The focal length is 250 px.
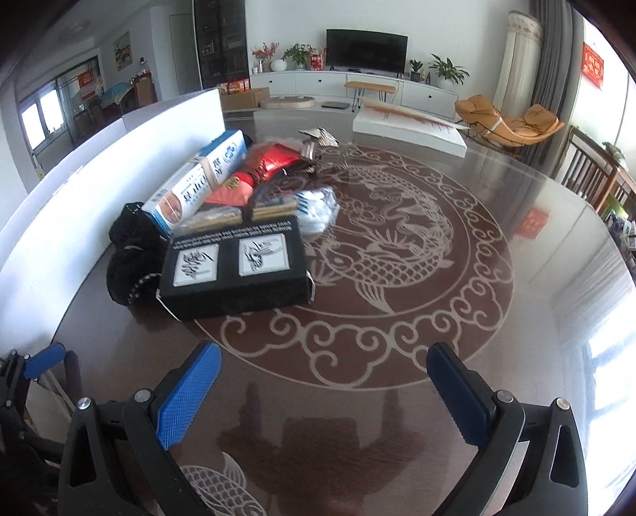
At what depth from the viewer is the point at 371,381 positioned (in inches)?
5.28

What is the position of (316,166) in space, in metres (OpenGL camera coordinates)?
(-0.006, 0.114, -0.247)

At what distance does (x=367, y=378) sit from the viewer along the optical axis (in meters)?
0.135

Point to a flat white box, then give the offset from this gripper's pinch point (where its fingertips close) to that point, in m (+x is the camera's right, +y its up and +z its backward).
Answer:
(409, 127), offset (0.149, 0.285, -0.217)

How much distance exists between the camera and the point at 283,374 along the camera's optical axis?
13.7 cm

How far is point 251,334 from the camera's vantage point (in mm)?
153

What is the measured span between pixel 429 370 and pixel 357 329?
0.060 meters

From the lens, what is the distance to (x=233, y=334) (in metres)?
0.152

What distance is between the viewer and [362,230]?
213 millimetres

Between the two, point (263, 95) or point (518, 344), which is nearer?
point (518, 344)

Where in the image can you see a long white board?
(99, 167)

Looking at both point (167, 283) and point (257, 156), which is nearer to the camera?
point (167, 283)

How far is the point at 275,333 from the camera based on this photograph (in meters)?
0.153

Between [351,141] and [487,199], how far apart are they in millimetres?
219

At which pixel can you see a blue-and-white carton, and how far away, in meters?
(198, 183), 0.208 meters

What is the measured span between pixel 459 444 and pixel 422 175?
29.8 centimetres

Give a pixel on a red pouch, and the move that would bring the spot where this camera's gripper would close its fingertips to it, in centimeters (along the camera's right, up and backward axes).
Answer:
(270, 162), offset (-5.3, 14.7, -9.8)

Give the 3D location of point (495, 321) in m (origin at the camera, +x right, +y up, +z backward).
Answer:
(0.137, -0.039, -0.156)

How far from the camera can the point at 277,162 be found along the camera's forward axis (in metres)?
0.231

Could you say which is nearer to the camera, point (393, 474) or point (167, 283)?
point (393, 474)

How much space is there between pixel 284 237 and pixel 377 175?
175 mm
